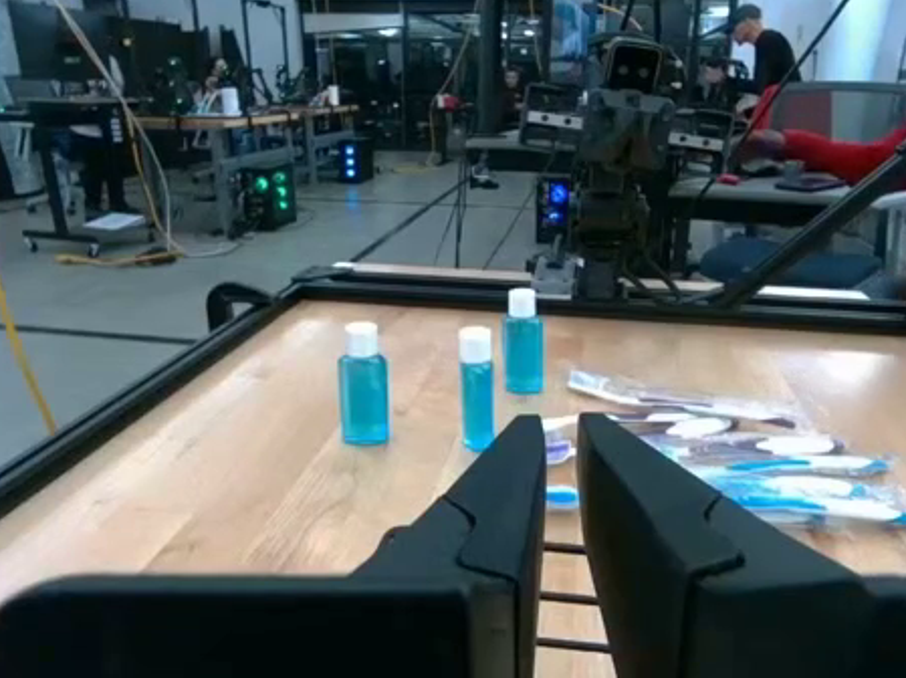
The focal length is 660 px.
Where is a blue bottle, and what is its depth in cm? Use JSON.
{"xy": [362, 366], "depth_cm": 46.3}
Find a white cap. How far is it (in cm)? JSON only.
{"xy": [475, 335], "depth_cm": 45.3}
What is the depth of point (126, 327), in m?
3.116
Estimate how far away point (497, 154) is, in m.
1.403
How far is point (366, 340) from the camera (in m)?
0.461
